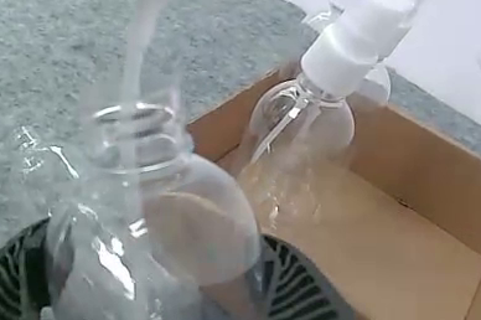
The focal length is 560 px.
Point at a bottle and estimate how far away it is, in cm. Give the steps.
Position in the image: (155, 294)
Opposite edges: (49, 258), (261, 253)
Apparent size = √((261 − 49)² + (258 − 253)²) = 212 px
True size ≈ 4.4 cm
Distance = focal length × true size ÷ apparent size = 560 × 4.4 ÷ 212 = 11.6 cm
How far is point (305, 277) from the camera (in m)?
0.106
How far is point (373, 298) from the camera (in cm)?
26.5
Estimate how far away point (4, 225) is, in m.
0.246
